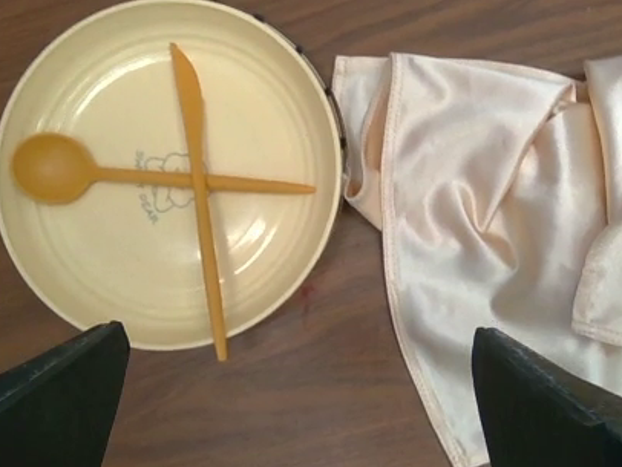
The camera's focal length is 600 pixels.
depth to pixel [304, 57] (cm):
34
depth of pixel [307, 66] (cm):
33
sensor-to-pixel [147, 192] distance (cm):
36
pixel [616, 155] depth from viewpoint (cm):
31
